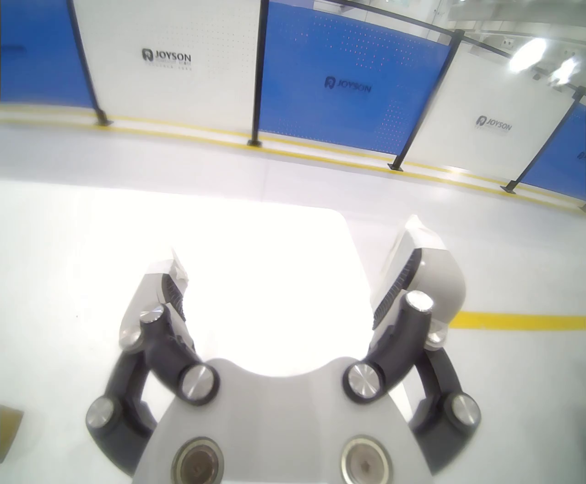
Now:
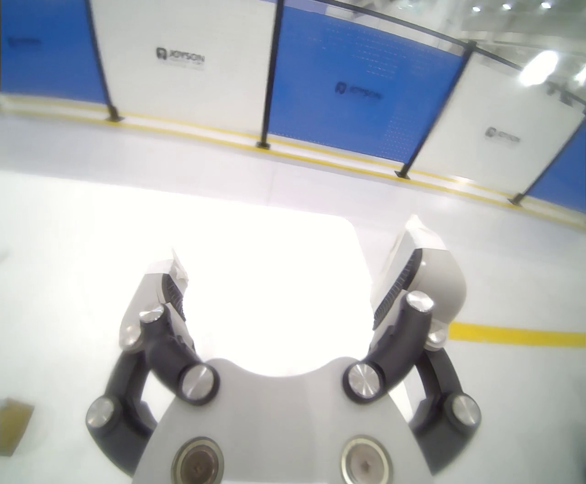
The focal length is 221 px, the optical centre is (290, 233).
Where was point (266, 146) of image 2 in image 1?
[258, 144]
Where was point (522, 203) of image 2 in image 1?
[515, 190]
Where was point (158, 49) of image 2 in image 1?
[144, 50]
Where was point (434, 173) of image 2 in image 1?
[427, 164]
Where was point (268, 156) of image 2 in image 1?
[260, 154]
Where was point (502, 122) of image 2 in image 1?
[492, 110]
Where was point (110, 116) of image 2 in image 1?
[99, 120]
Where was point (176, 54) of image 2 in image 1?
[163, 54]
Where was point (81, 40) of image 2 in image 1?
[66, 45]
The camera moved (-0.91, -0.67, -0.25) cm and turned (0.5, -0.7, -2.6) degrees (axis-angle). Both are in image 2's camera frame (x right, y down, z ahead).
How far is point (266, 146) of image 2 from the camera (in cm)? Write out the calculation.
In image 1: (258, 144)
Lens distortion: small
Corrected for the turn = (258, 144) rotated by (-0.5, 0.7, 2.6) degrees = (265, 145)
Disparity in x = 265 - 266 = -1 px, too small to triangulate
Estimated depth ≈ 207.1 cm
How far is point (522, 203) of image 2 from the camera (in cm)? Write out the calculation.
In image 1: (515, 190)
Lens distortion: too large to triangulate
Estimated depth ≈ 234.5 cm
